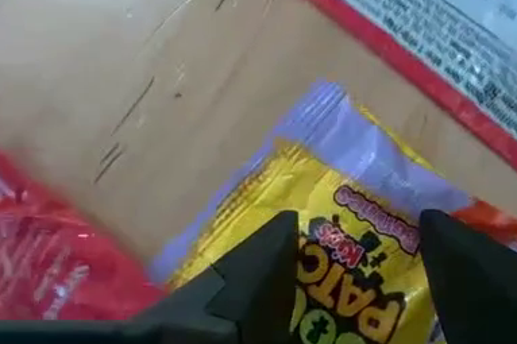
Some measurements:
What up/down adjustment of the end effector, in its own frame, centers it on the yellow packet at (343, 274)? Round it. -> 1 cm down.
